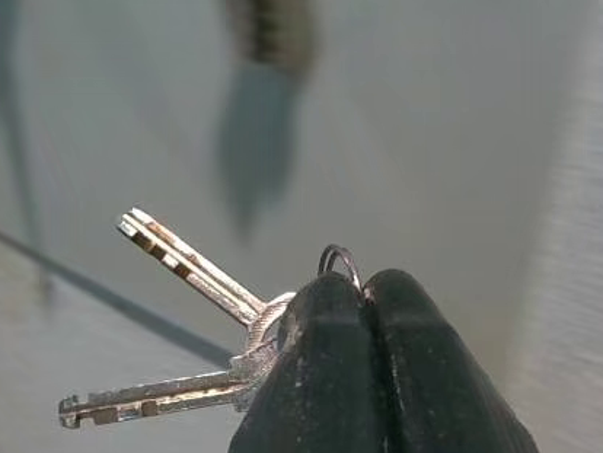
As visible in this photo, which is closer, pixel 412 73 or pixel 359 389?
pixel 359 389

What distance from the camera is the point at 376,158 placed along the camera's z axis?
0.140 m

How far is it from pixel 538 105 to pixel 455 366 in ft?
0.225

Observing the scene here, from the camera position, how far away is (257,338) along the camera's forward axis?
101 mm

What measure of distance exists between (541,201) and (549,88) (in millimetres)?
23

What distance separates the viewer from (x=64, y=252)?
0.831 ft

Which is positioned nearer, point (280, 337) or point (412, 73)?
point (280, 337)

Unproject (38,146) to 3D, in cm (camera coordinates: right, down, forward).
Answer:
(-10.4, -3.1, 23.8)

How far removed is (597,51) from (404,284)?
0.186 ft

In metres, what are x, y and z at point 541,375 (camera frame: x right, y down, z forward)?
(0.055, 0.034, 0.131)

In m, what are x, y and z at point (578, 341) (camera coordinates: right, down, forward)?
(0.060, 0.025, 0.123)

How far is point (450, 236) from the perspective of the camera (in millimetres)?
134

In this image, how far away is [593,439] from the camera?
128mm

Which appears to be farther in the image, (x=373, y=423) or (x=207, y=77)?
(x=207, y=77)

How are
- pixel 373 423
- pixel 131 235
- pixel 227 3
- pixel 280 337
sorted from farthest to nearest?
pixel 227 3 → pixel 131 235 → pixel 280 337 → pixel 373 423

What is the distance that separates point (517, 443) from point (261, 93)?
11.7 cm

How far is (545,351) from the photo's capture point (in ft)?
0.422

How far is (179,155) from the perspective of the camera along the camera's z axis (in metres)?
0.184

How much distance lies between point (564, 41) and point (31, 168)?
0.693 ft

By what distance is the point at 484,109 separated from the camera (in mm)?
121

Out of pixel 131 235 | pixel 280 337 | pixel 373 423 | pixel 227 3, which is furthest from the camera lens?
pixel 227 3

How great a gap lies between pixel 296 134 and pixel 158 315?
0.103 metres

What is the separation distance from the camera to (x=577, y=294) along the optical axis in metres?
0.121
